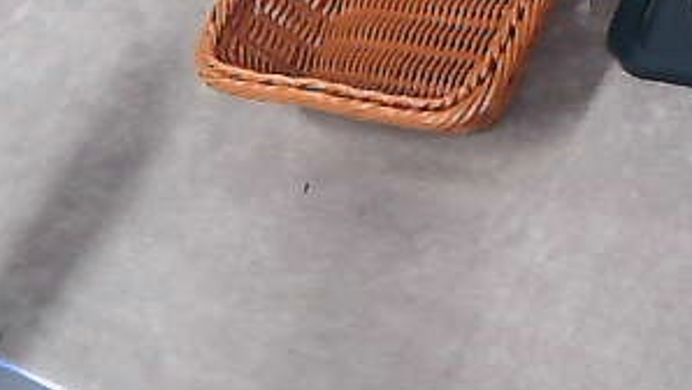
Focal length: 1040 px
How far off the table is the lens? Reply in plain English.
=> It's 406 mm up.
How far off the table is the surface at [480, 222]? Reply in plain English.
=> Its height is 0 mm.
